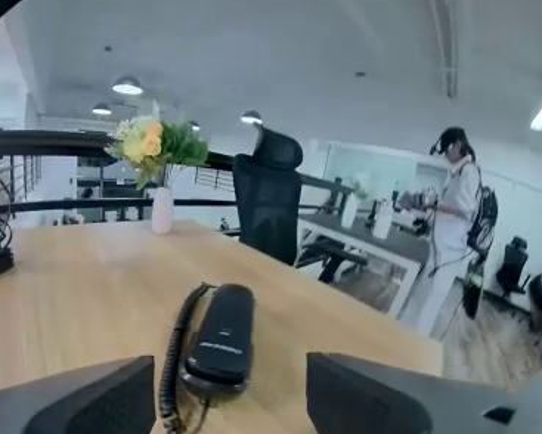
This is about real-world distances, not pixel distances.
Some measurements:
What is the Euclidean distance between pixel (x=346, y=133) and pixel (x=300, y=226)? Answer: Somewhere around 4.085 metres.
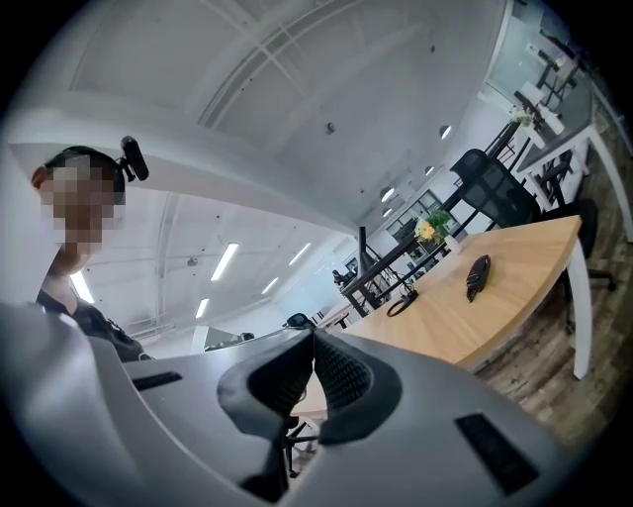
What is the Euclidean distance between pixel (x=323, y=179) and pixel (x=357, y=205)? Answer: Somewhere around 2.088 metres.
